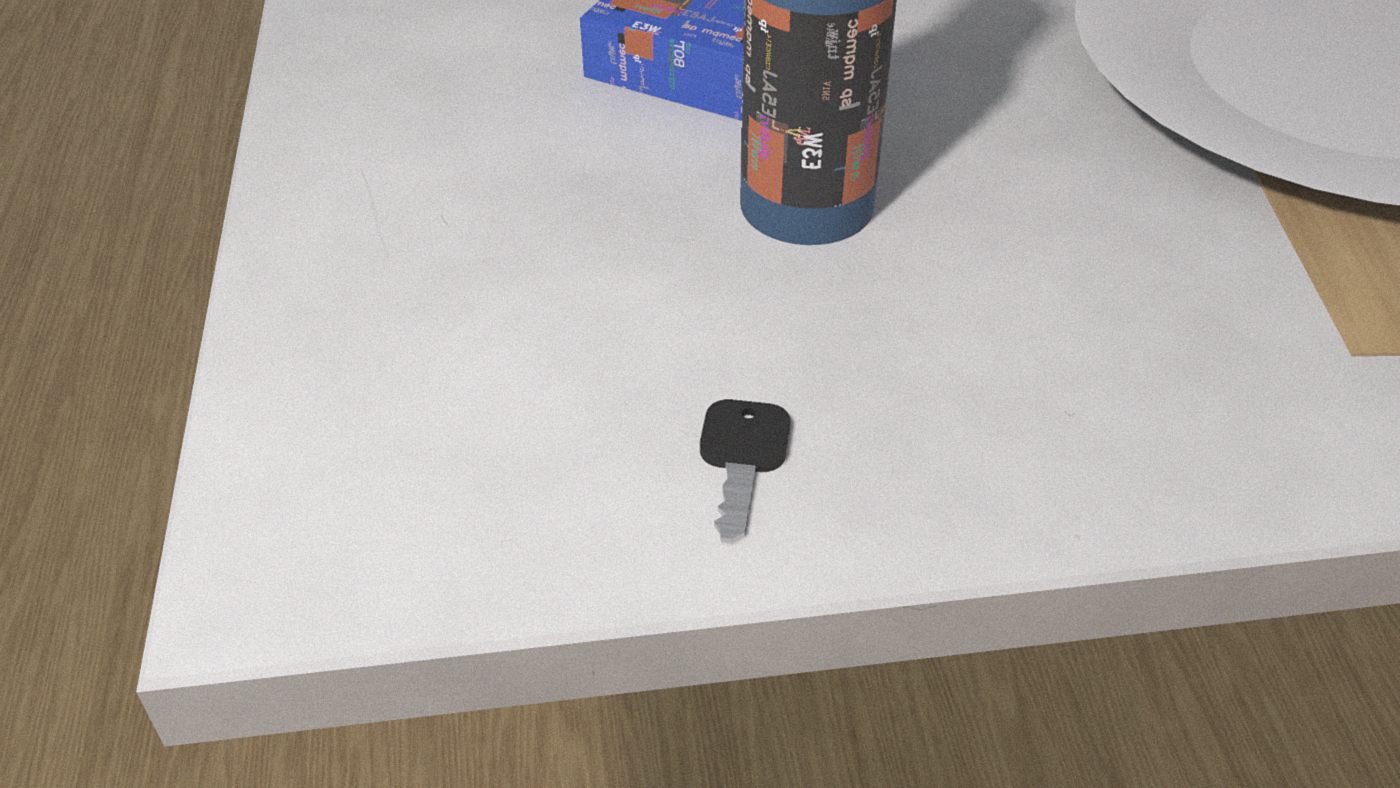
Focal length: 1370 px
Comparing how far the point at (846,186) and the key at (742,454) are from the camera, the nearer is the key at (742,454).
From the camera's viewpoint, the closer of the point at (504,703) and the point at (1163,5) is the point at (504,703).
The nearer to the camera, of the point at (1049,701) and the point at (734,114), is the point at (734,114).
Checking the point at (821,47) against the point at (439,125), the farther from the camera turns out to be the point at (439,125).
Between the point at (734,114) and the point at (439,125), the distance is 10.8 cm.
